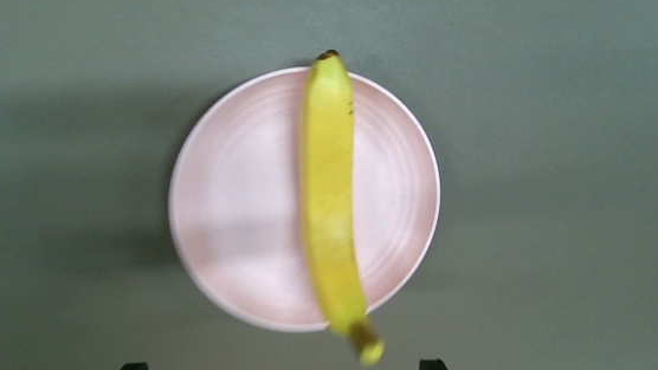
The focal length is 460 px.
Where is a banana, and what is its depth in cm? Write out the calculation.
Pixel: (327, 156)
Edges: (315, 61), (349, 339)
Size in pixels = sqrt((349 - 315)^2 + (339 - 61)^2) = 280 px
Real size: about 21.5 cm
Distance = focal length * real size / size in pixels = 460 * 21.5 / 280 = 35.3 cm
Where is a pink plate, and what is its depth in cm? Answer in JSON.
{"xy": [234, 198], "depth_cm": 33.5}
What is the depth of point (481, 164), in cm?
37.2
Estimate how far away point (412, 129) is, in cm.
33.2
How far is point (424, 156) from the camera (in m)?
0.34
